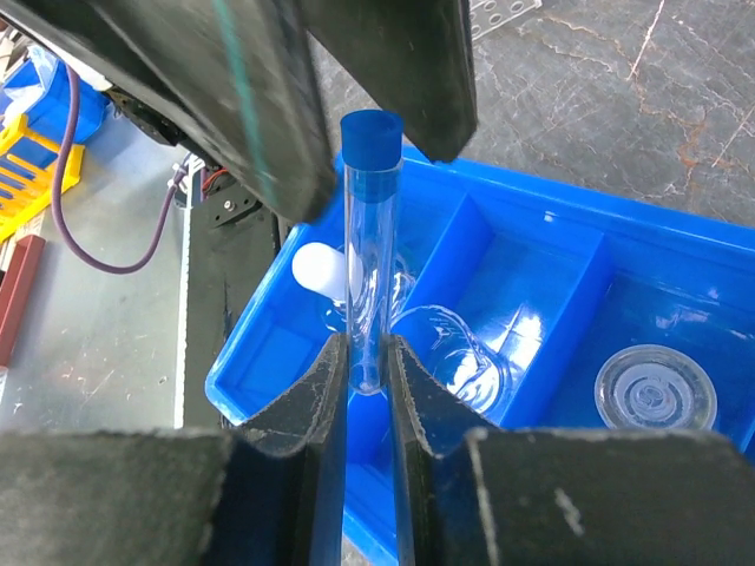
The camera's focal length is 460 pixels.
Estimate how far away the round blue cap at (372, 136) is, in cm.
10.0
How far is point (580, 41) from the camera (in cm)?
34.7
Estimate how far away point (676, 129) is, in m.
0.288
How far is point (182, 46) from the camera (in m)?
0.070
